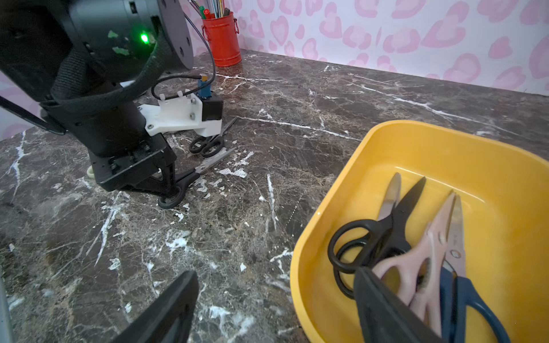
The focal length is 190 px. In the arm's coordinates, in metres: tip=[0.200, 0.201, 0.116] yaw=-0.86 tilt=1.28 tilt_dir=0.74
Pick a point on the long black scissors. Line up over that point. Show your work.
Long black scissors: at (384, 243)
Spot straight below the gripper: (285, 327)
Offset right in the picture ≈ 0.097 m
Offset up in the picture ≈ 0.055 m
Picture right, in the arm's axes = (cos(yaw), sin(yaw)) = (cos(-0.86), sin(-0.86)) = (0.652, -0.758)
Picture up, in the arm's axes = (-sin(yaw), cos(yaw)) = (0.758, 0.652)
Move = offset right × picture right + offset up × picture up = 0.097 × (0.652, -0.758) + 0.055 × (0.758, 0.652) = (0.105, -0.038) m
Goal = tip + move = (0.200, 0.201) + (0.105, -0.038) = (0.305, 0.163) m
Length of the move = √(0.105² + (-0.038)²) = 0.112 m
Already lined up (within 0.02 m)? 0.112 ≥ 0.02, so no
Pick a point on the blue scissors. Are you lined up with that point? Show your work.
Blue scissors: at (460, 295)
Spot straight below the gripper: (285, 327)
Offset right in the picture ≈ 0.146 m
Offset up in the picture ≈ 0.016 m
Picture right, in the arm's axes = (cos(yaw), sin(yaw)) = (cos(-0.86), sin(-0.86)) = (0.652, -0.758)
Picture up, in the arm's axes = (-sin(yaw), cos(yaw)) = (0.758, 0.652)
Move = offset right × picture right + offset up × picture up = 0.146 × (0.652, -0.758) + 0.016 × (0.758, 0.652) = (0.107, -0.100) m
Goal = tip + move = (0.200, 0.201) + (0.107, -0.100) = (0.307, 0.101) m
Length of the move = √(0.107² + (-0.100)²) = 0.146 m
Lined up (within 0.02 m)? 0.146 ≥ 0.02, so no
